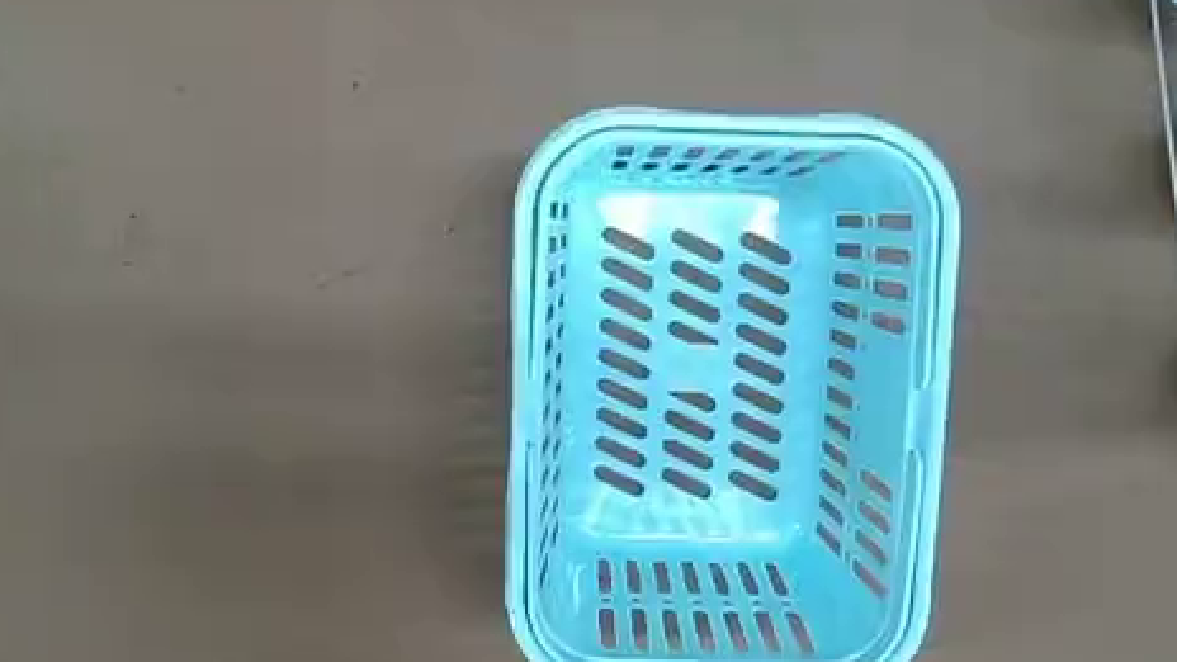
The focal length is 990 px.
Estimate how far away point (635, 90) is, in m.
0.581
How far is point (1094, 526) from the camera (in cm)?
61.3
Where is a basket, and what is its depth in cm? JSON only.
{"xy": [729, 396], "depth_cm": 59.8}
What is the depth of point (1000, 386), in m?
0.603
